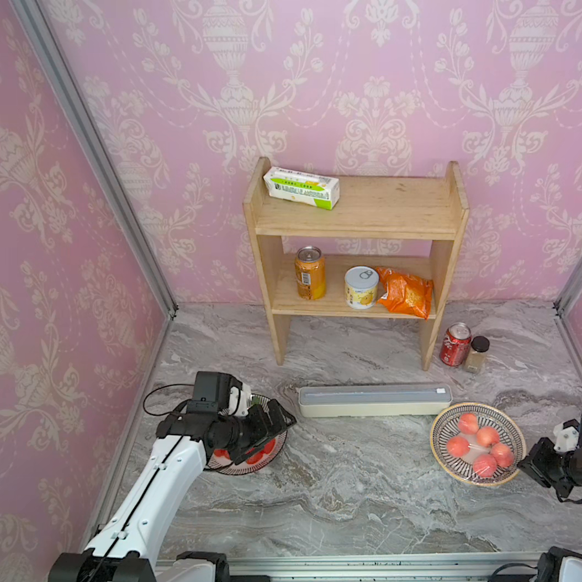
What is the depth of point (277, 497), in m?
0.876
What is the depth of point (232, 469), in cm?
88.9
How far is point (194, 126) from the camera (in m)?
0.864
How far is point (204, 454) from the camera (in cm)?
57.8
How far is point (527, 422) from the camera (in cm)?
98.6
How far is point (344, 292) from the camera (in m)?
0.920
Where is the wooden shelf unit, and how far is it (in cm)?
(359, 247), 110.5 cm
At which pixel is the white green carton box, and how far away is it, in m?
(321, 191), 0.773 m
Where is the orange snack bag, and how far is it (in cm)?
(404, 293), 89.1 cm
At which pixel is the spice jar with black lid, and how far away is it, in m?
(475, 363), 1.040 m
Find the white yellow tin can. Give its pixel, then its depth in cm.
(361, 282), 90.2 cm
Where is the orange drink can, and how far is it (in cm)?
(310, 266), 86.6 cm
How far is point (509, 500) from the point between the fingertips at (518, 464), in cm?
7.7
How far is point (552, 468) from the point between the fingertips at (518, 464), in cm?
12.1
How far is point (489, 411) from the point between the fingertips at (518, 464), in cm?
14.1
